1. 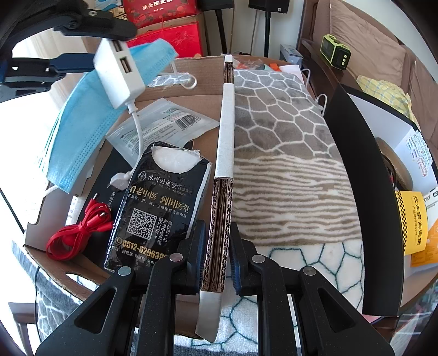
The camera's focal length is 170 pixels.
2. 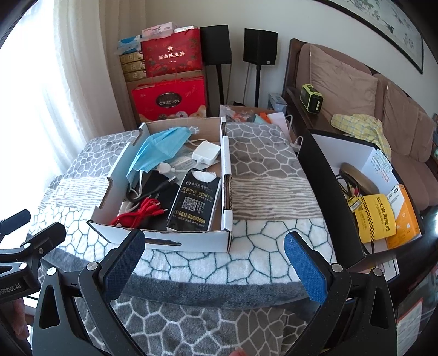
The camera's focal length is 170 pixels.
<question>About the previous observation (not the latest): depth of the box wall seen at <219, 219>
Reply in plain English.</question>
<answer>From the lens, the box wall seen at <219, 219> is about 8.5 centimeters away.</answer>
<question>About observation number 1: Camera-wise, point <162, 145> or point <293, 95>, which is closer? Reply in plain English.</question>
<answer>Looking at point <162, 145> and point <293, 95>, what sits nearer the lens is point <162, 145>.</answer>
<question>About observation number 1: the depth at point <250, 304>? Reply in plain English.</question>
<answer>From where the picture was taken, point <250, 304> is about 10.1 centimeters away.</answer>
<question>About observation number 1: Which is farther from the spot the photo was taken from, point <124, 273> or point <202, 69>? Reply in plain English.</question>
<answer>When point <124, 273> and point <202, 69> are compared by camera distance, the farther is point <202, 69>.</answer>
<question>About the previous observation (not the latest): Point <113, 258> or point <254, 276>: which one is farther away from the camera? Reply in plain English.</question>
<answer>Between point <113, 258> and point <254, 276>, the greater distance from the camera belongs to point <113, 258>.</answer>
